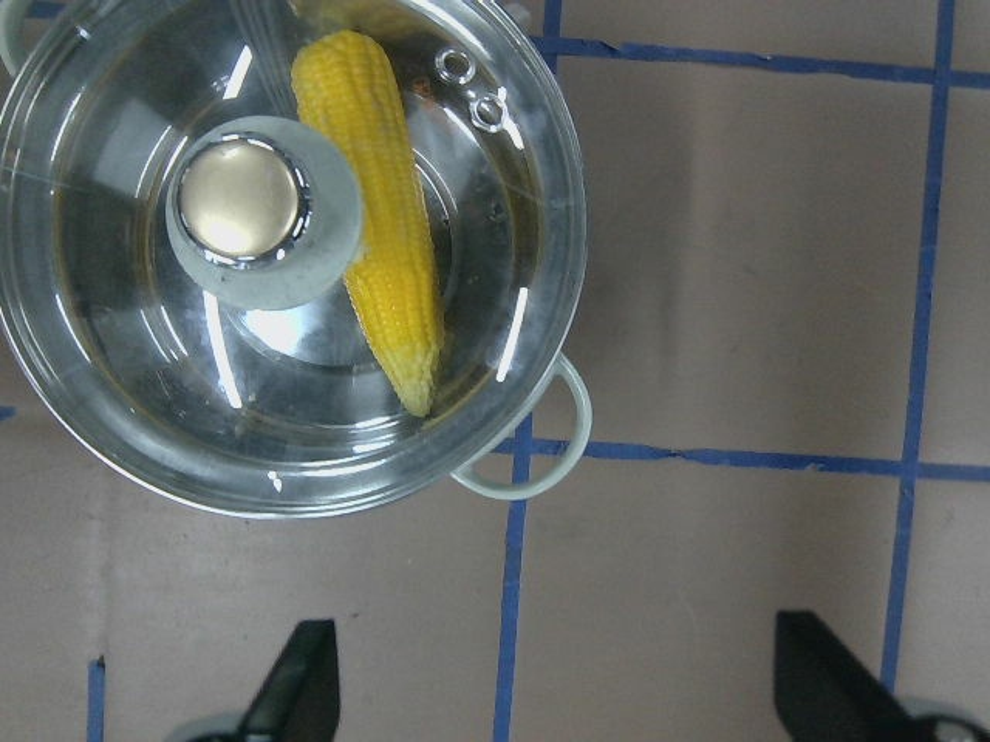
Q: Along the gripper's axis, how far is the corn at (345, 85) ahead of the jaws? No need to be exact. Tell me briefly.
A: 7 in or so.
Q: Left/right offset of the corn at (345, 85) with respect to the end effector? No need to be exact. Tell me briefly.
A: Around 3 in to the left.
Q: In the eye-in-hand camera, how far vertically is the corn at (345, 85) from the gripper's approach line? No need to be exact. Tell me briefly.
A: A correction of 7 in up.
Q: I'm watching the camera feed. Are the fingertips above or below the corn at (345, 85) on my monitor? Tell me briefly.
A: In the image, the fingertips are below the corn at (345, 85).
